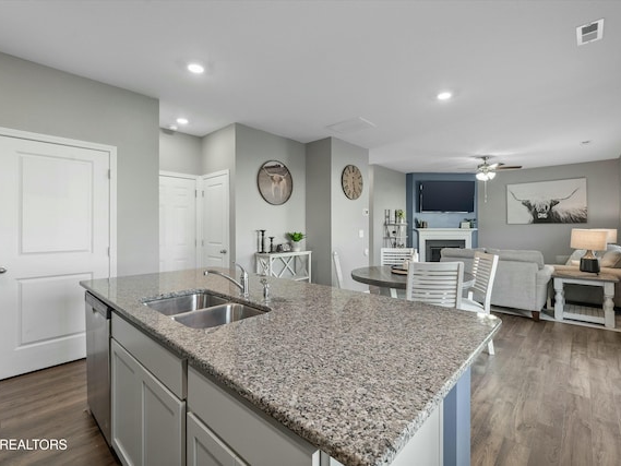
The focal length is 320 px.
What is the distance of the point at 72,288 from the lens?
2953mm

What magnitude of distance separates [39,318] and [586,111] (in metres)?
6.02

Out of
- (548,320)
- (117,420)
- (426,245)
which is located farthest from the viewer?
(426,245)

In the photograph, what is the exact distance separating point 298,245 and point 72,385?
9.54ft

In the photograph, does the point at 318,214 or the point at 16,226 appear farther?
the point at 318,214

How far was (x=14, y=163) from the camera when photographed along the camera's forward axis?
2646 mm

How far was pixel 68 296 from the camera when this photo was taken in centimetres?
292

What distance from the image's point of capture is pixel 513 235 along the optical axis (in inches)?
291

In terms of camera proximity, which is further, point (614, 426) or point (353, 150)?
point (353, 150)

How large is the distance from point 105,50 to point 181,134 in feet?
6.86

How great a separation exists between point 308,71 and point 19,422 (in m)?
3.27

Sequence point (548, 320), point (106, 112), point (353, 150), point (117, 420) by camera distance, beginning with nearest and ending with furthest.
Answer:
point (117, 420) → point (106, 112) → point (548, 320) → point (353, 150)

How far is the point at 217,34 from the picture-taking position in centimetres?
229

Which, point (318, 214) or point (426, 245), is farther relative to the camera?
point (426, 245)

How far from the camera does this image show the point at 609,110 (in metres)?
3.61

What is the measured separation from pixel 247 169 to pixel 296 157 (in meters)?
1.01

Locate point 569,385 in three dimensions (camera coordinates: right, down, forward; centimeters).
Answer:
(198, 117, 238)

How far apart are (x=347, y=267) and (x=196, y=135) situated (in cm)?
303

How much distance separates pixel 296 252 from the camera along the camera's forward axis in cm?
453

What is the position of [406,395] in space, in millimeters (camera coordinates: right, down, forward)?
(216, 364, 707)

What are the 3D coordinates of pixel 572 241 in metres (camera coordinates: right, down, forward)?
(3.82, 0.13, 4.54)

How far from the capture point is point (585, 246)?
171 inches

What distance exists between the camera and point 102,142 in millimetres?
3085
